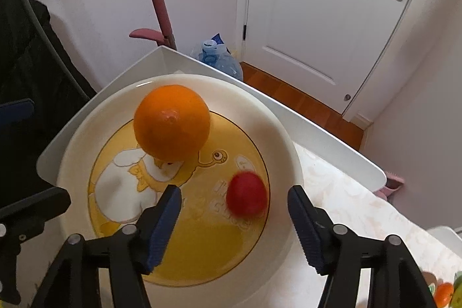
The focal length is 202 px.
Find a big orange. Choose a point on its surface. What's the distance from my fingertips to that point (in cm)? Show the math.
Where the fingertips would meet: at (234, 194), depth ≈ 12.9 cm
Big orange: at (172, 122), depth ≈ 13.4 cm
Ahead = object depth − fingertip depth = 13.4 − 12.9 = 0.5 cm
Right of the fingertips ≈ -4.2 cm
Down from the fingertips ≈ -4.7 cm
Distance = √(ahead² + right² + down²) = √(0.5² + (-4.2)² + (-4.7)²) = 6.3 cm
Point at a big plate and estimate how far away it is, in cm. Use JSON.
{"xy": [285, 140], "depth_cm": 15.1}
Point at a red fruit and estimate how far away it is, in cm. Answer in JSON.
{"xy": [247, 194], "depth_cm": 13.4}
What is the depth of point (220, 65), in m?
0.737
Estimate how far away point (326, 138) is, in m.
0.154
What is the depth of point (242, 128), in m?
0.181
